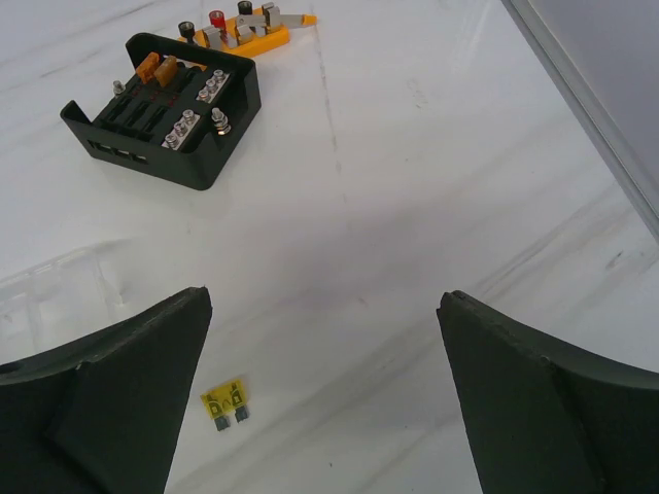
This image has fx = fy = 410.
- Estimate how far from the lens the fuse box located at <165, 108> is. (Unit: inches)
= 9.6
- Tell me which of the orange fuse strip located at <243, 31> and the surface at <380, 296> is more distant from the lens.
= orange fuse strip located at <243, 31>
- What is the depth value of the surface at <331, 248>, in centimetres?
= 22.5
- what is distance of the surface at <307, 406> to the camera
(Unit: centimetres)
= 18.5
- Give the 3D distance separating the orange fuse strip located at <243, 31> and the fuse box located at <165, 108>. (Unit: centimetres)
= 9.4
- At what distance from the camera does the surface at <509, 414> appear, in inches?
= 3.7
